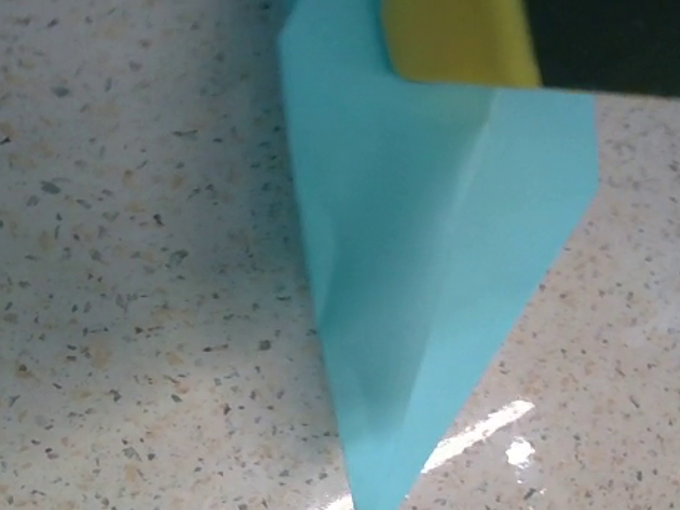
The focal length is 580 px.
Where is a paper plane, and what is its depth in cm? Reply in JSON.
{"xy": [423, 240], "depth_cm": 12.8}
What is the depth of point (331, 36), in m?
0.120
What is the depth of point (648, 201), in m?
0.213
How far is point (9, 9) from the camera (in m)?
0.153
